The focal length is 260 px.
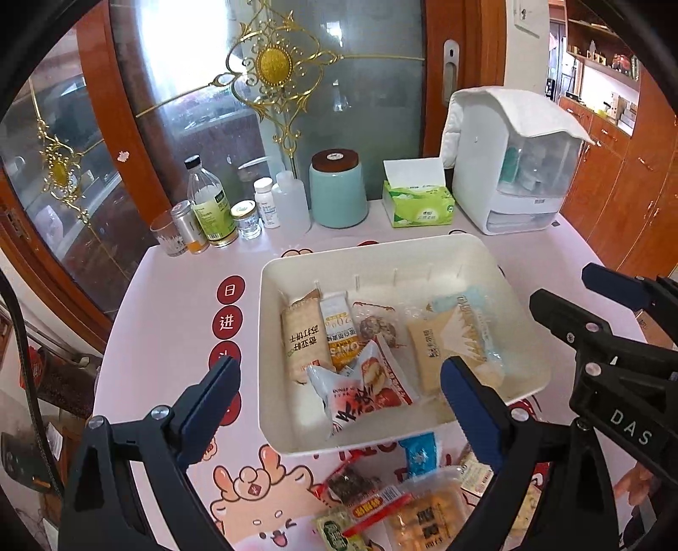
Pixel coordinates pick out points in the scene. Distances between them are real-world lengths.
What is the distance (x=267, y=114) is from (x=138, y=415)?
0.58m

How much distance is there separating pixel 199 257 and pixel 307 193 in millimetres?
268

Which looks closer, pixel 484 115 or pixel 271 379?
pixel 271 379

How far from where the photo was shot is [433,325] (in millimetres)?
323

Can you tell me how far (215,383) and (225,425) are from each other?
266 millimetres

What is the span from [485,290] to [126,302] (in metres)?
0.69

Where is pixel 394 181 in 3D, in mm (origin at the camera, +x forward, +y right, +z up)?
(466, 110, 205)

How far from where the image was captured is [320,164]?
1.391 feet

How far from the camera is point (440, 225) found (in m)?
0.49

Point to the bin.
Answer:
(506, 315)

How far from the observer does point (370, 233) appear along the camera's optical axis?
49.1 centimetres

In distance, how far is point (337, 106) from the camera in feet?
1.39

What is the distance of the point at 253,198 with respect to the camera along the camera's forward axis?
53.3cm

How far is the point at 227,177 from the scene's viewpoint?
1.608 ft

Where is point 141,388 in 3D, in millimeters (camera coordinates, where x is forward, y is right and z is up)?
(316, -322, -165)

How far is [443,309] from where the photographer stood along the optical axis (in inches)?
13.10

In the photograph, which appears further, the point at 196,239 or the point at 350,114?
the point at 196,239

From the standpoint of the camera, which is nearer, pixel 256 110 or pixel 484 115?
pixel 484 115
